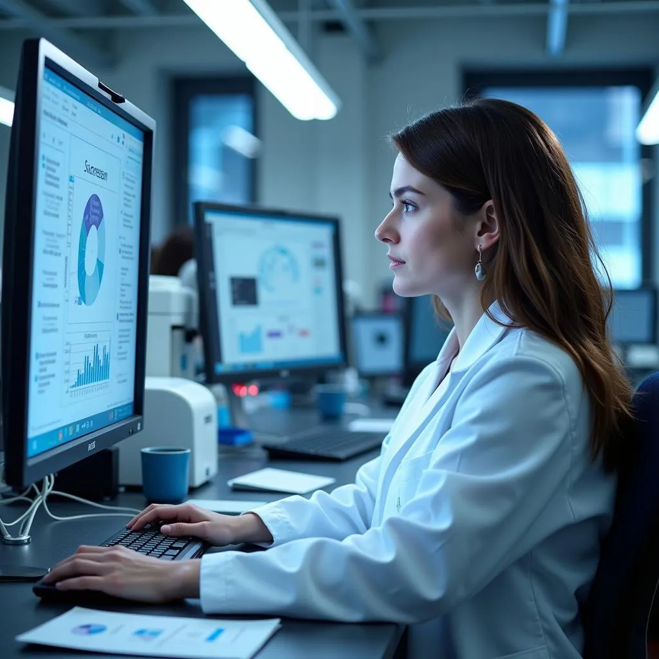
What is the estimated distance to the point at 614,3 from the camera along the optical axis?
510 cm

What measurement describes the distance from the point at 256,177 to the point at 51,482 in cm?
511

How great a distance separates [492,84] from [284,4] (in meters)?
1.55

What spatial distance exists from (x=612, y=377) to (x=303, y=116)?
318 cm

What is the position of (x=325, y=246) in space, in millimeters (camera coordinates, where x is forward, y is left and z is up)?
(2285, 11, 224)

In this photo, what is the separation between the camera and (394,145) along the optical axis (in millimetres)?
1229

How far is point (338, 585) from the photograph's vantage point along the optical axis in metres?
0.88

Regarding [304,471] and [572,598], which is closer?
[572,598]

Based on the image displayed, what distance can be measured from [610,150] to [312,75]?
10.2 feet

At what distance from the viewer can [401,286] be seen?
4.05 feet

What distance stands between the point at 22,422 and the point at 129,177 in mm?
472

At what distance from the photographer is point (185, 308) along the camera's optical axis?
1833mm

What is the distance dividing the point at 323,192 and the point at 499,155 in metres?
4.70

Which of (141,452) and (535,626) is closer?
(535,626)

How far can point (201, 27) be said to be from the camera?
231 inches

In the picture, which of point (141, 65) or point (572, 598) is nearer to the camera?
point (572, 598)

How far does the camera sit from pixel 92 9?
5633mm

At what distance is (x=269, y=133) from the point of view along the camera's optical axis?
5844 millimetres

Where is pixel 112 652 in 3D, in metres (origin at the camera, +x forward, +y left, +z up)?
(0.78, 0.20, -0.30)

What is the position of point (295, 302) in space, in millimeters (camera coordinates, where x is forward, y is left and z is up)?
(2170, 87, 69)

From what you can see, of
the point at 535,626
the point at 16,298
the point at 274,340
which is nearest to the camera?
the point at 16,298

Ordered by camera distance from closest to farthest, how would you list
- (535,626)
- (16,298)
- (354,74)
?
(16,298)
(535,626)
(354,74)

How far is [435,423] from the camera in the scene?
3.61ft
